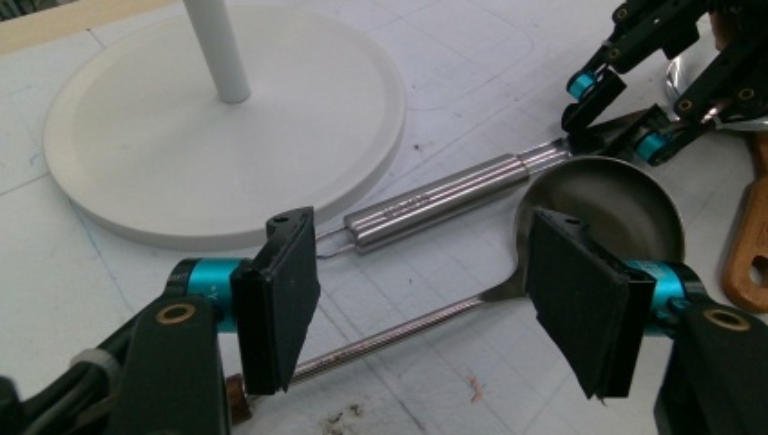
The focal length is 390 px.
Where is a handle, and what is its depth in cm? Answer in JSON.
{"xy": [379, 223], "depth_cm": 19.2}
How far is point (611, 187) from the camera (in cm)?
16.1
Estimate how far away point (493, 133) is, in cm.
24.7
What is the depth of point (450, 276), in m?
0.19
